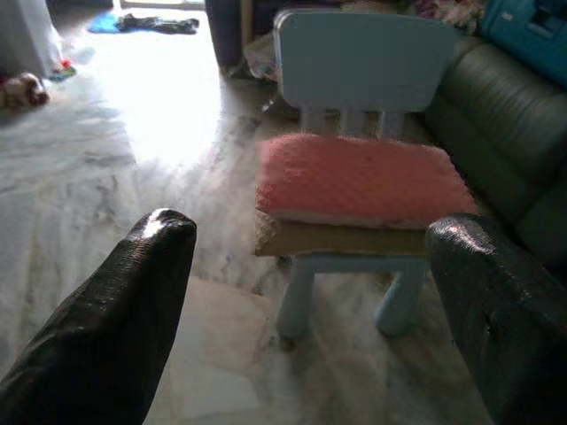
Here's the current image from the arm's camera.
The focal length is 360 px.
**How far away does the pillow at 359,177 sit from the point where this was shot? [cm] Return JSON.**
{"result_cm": 68.5}

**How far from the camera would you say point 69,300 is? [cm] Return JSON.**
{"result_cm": 6.4}

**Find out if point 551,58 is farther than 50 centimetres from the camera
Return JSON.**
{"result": true}

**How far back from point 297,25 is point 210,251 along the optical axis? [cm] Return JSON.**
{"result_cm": 36.5}

